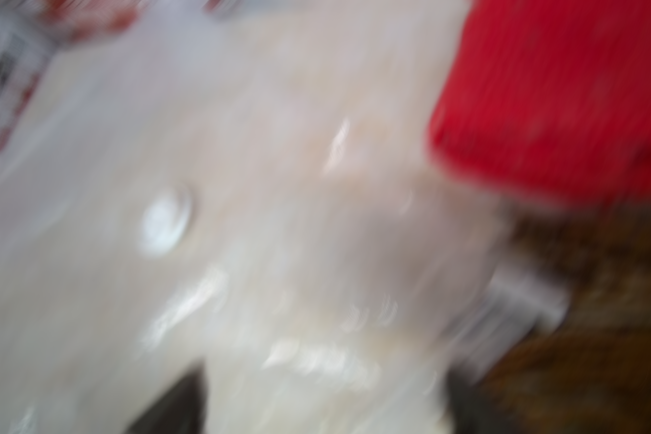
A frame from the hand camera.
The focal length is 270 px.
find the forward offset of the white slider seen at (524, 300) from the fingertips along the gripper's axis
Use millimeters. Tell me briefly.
53 millimetres more.

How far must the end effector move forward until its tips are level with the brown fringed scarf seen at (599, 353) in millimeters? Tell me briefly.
Looks like 24 millimetres.

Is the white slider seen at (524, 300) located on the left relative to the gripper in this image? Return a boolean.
False

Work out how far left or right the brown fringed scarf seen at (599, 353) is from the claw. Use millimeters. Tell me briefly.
About 125 millimetres to the right, I think.

